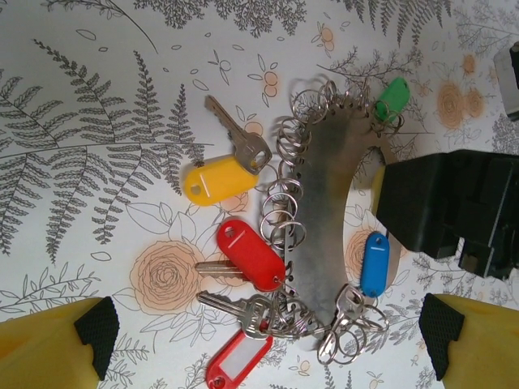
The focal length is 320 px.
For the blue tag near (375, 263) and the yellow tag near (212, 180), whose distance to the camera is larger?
The blue tag.
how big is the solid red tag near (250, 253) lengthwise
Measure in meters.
0.051 meters.
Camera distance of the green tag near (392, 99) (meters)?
0.254 meters.
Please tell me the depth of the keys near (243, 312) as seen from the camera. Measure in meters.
0.194 meters.
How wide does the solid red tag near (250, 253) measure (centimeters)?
2.2 centimeters.
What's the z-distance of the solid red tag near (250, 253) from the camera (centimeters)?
18.3 centimeters.
